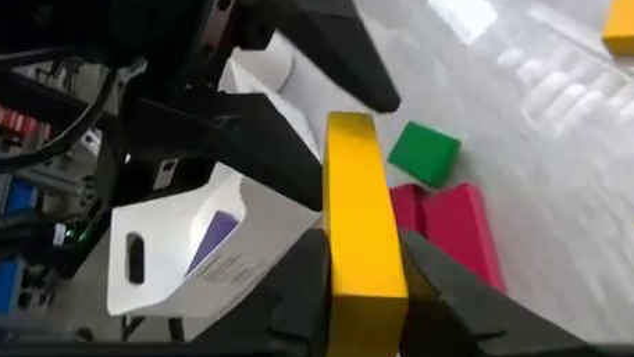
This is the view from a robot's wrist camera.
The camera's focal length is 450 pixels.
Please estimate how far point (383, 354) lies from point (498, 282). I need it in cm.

15.2

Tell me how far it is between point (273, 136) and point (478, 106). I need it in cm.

15.6

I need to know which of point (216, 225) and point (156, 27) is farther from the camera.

point (216, 225)

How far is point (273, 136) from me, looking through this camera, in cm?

16.6

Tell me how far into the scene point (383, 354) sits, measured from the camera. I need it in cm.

8.7

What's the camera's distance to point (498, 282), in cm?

21.8

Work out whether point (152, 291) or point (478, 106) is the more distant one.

point (152, 291)

